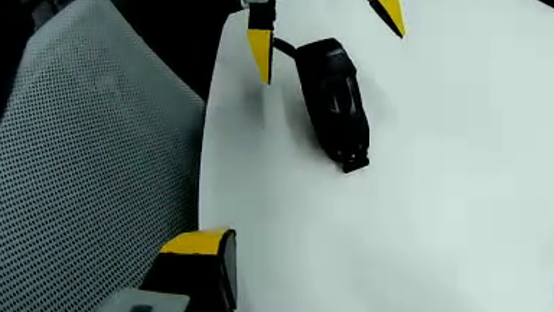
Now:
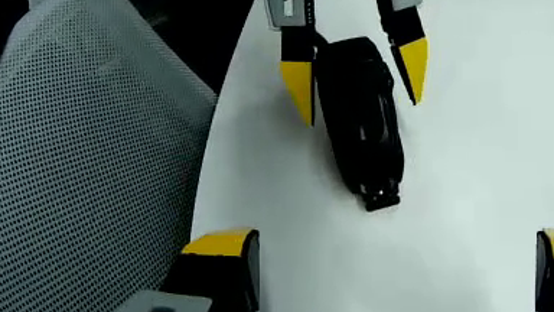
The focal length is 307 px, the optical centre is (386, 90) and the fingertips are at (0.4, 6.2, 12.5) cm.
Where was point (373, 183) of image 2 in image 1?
[347, 150]
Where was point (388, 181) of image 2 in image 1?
[358, 146]
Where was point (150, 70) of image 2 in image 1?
[148, 84]
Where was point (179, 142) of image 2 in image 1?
[172, 147]
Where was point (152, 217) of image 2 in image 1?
[147, 219]
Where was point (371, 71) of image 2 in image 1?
[339, 60]
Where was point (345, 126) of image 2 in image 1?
[321, 101]
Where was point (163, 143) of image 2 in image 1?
[158, 149]
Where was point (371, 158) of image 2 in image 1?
[344, 129]
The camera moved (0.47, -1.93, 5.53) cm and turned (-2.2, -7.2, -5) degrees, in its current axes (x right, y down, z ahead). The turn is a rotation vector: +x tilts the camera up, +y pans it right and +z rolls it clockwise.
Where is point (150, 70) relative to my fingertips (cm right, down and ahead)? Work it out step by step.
Same point in image 1: (148, 84)
Lens distortion: too large to triangulate
Estimated depth: about 23.3 cm
Right of the camera: about -22.9 cm
Down from the camera: about -2.0 cm
Offset = (right, down, depth) - fingertips = (-22.9, -2.0, 23.3) - (0.4, 6.2, 12.5) = (-23.3, -8.2, 10.8) cm
Between the fingers? no
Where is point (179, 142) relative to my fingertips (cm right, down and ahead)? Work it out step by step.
Same point in image 1: (172, 147)
Lens distortion: too large to triangulate
Estimated depth: about 23.9 cm
Right of the camera: about -19.5 cm
Down from the camera: about 4.9 cm
Offset = (right, down, depth) - fingertips = (-19.5, 4.9, 23.9) - (0.4, 6.2, 12.5) = (-19.9, -1.3, 11.4) cm
Between the fingers? no
